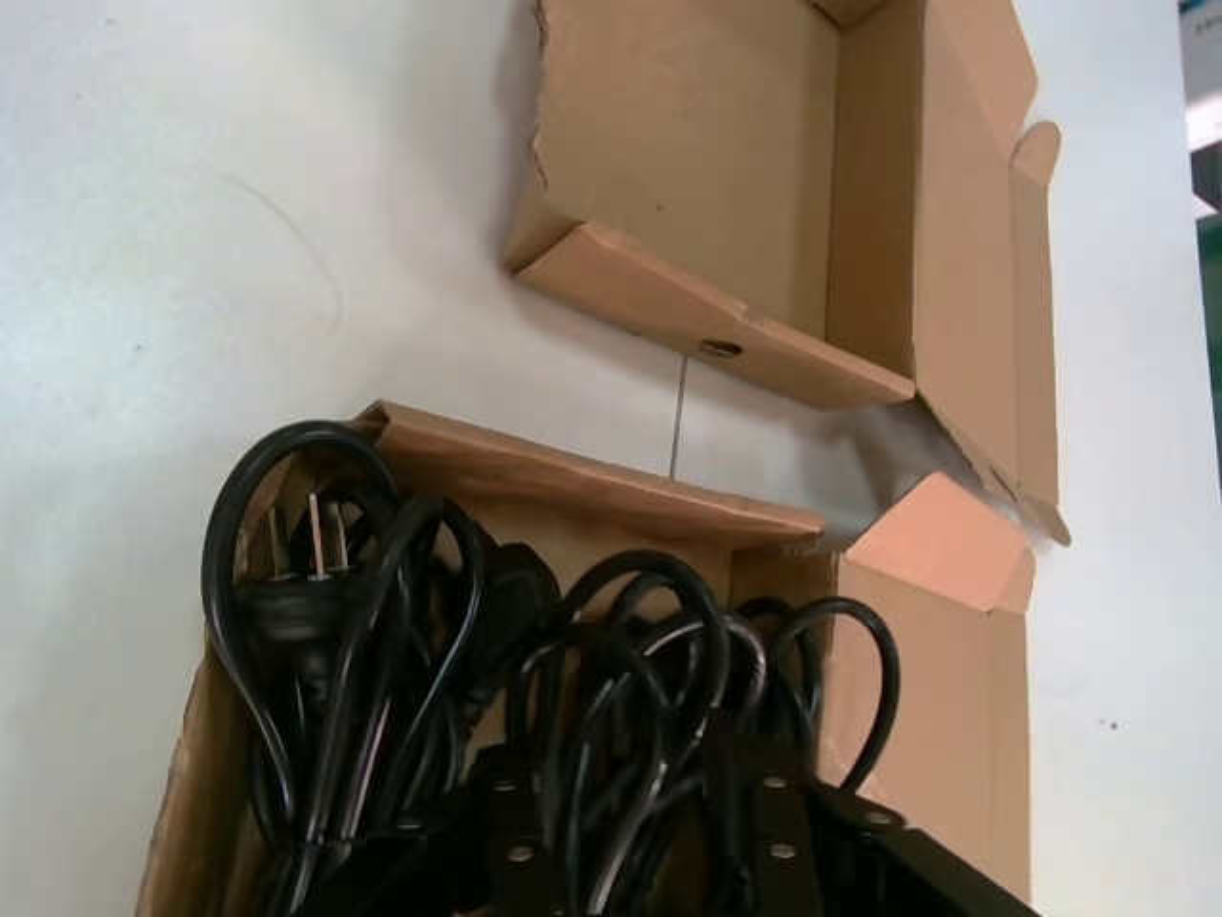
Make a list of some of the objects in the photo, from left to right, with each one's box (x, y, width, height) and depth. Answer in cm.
1. brown cardboard box: [136, 403, 897, 514]; 34.0 cm
2. black power cable: [200, 422, 699, 495]; 17.1 cm
3. brown cardboard box: [506, 0, 561, 543]; 38.6 cm

